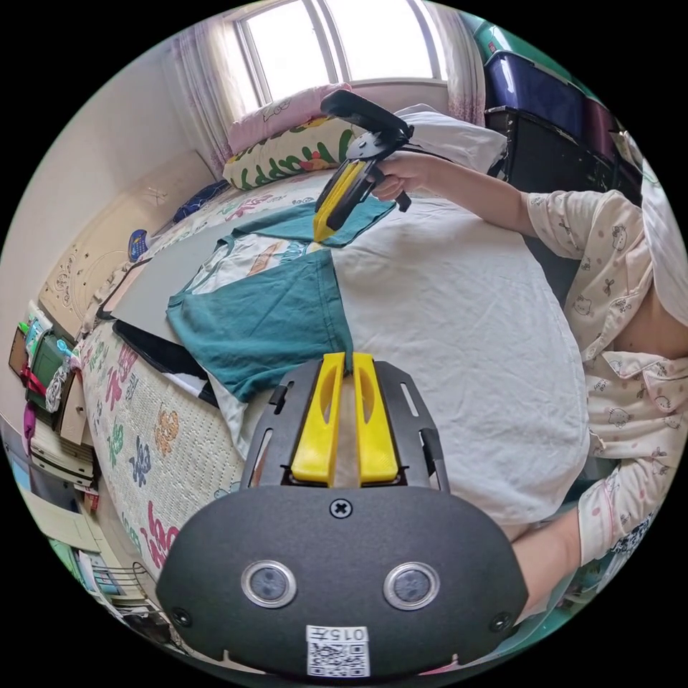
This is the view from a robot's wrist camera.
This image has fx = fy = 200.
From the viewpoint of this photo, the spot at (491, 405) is 0.23 m away.
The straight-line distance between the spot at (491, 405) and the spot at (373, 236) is 0.45 m.
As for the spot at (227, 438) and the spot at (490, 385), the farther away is the spot at (227, 438).
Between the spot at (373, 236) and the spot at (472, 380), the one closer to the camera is the spot at (472, 380).
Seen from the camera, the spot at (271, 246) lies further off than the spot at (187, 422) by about 0.22 m.
